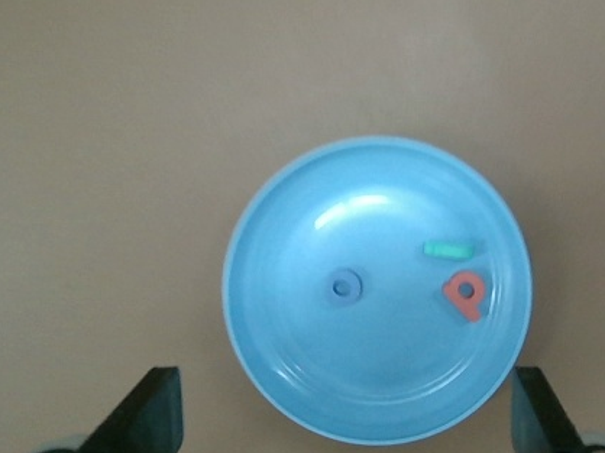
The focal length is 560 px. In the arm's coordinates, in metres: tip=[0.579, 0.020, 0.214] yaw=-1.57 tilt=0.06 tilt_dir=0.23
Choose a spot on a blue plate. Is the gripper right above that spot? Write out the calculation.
Blue plate: at (377, 287)
Spot straight below the gripper: (374, 251)
Offset right in the image ≈ 0.001 m
Offset up in the image ≈ -0.025 m
Image right, in the arm's axes = (cos(yaw), sin(yaw)) = (cos(-1.57), sin(-1.57)) = (0.001, -1.000)
Image up, in the arm's axes = (-sin(yaw), cos(yaw)) = (1.000, 0.001)
Move = offset right * image right + offset up * image up = 0.001 * (0.001, -1.000) + (-0.025) * (1.000, 0.001) = (-0.025, -0.001) m
Target = tip + move = (0.579, 0.020) + (-0.025, -0.001) = (0.554, 0.019) m
Distance to move = sqrt((-0.025)^2 + (-0.001)^2) = 0.025 m
Lined up (within 0.02 m)? 0.025 >= 0.02, so no
